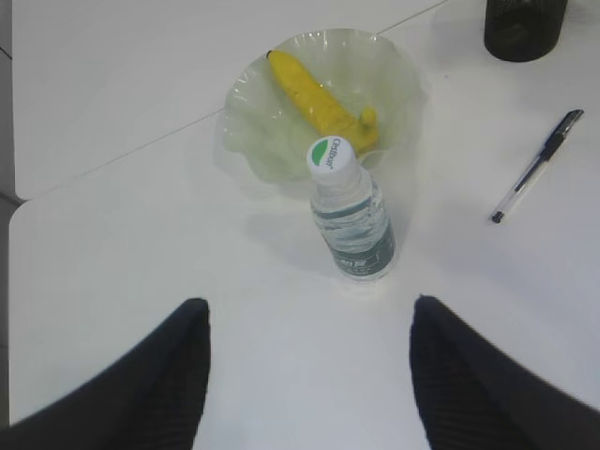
Question: If this photo were flipped vertically, which side would the pen holder located at (521, 27) be on, right or left?
(1) right
(2) left
Answer: (1) right

Question: If objects were handed over in order from the top of the image to the bottom, which of the bottle located at (347, 199) or the banana would be handed over last?
(1) the banana
(2) the bottle
Answer: (2) the bottle

Question: Suppose you tipped the photo onto its side so its top edge faced right. Which of the banana or the bottle located at (347, 199) would sit nearer the left edge?
(1) the banana
(2) the bottle
Answer: (2) the bottle

Question: Does reaching the banana with the camera take a longer move than reaching the bottle located at (347, 199)?
(1) yes
(2) no
Answer: (1) yes

Question: Using clock directions with 12 straight ahead, is the pen holder located at (521, 27) nearer 9 o'clock or 3 o'clock for someone behind the camera facing the same way?
(1) 9 o'clock
(2) 3 o'clock
Answer: (2) 3 o'clock

